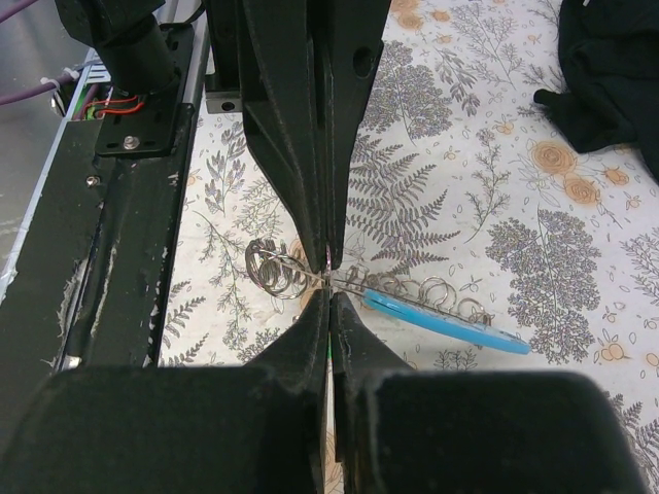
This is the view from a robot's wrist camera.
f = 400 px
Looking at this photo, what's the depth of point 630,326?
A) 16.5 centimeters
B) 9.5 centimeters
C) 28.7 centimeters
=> C
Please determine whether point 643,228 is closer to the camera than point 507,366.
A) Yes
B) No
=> B
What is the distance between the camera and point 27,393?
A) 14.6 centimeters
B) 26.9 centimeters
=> B
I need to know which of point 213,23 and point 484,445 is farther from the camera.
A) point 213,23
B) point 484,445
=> A
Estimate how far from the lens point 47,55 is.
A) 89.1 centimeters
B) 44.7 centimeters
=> B
